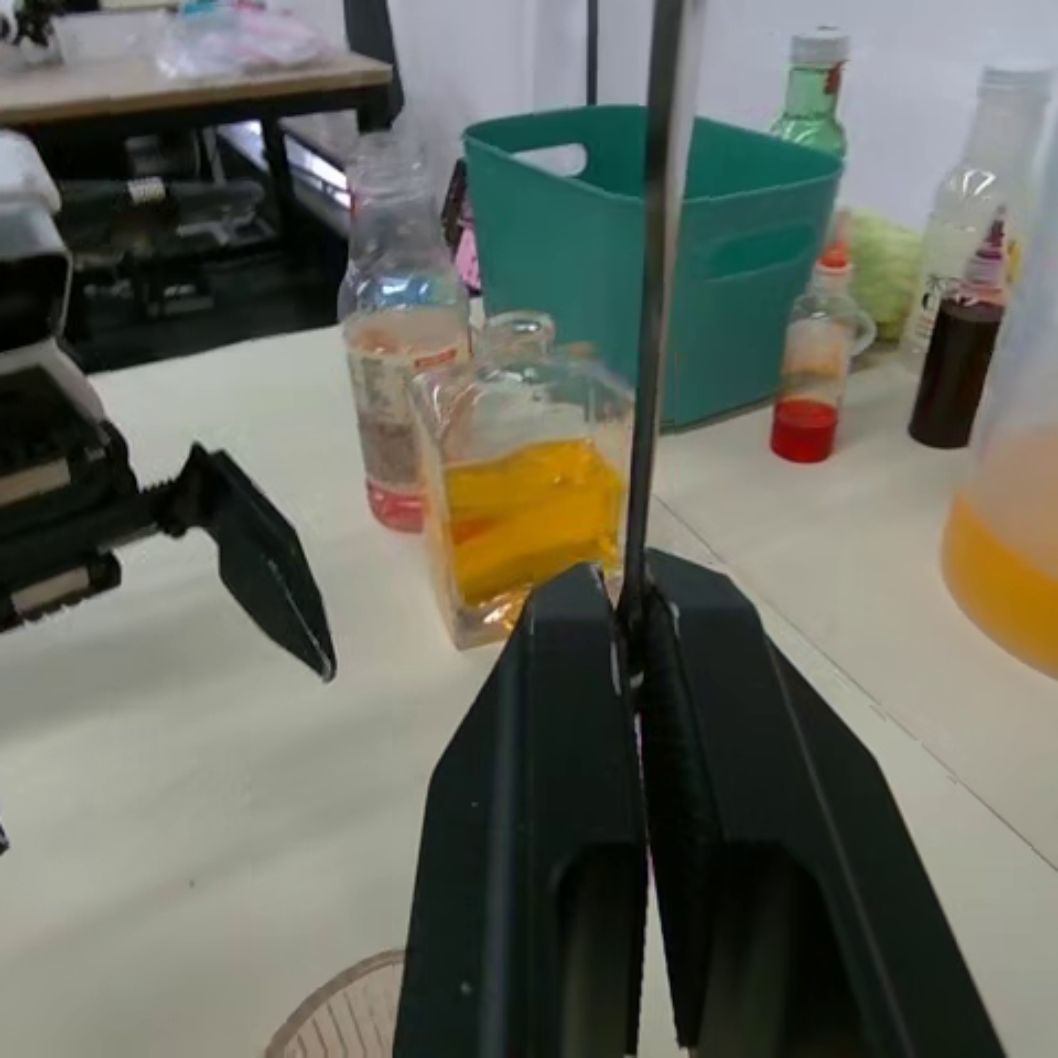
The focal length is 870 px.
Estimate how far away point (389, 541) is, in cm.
46.0
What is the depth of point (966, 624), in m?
0.41
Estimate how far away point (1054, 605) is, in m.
0.37
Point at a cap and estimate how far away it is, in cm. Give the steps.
Pixel: (825, 45)
Edge pixels: (792, 46), (847, 46)
Span in the image = 847 - 792 = 55 px
Real span: about 3.8 cm
Distance = focal length * real span / span in the image = 870 * 3.8 / 55 = 60.1 cm
